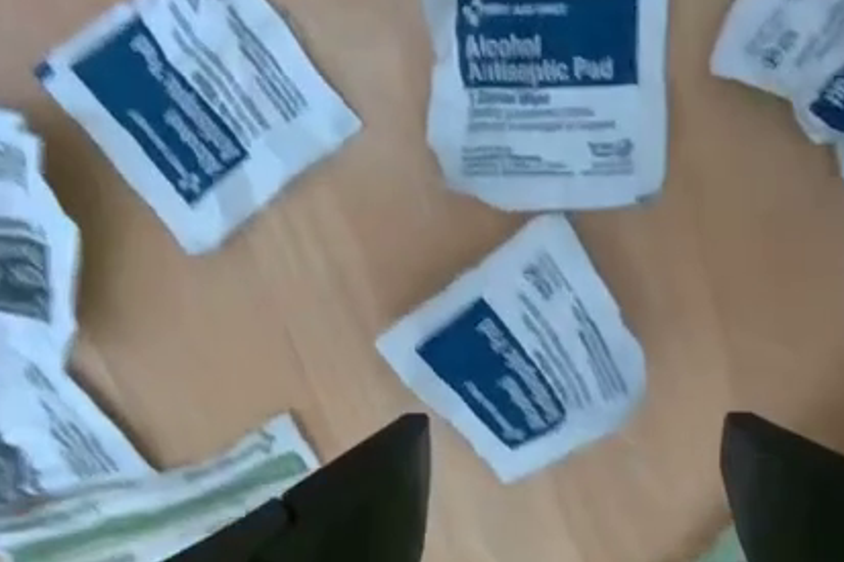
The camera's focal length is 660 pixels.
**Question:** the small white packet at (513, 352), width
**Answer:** 0.047 m

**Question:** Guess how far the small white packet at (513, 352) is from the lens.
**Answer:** 0.148 m

